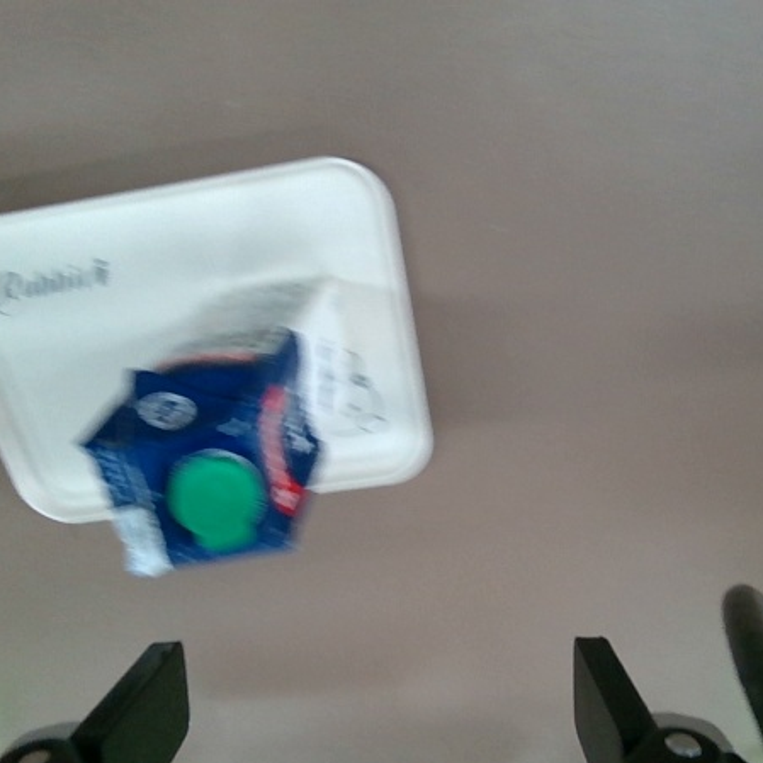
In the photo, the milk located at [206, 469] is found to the left of the gripper.
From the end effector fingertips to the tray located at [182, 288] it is 12.9 inches.
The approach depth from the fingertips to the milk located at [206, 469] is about 3.4 inches.
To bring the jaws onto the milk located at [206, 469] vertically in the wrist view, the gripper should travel 1.1 inches up.
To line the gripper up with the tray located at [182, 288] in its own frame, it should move 5.6 inches left and 4.2 inches up.
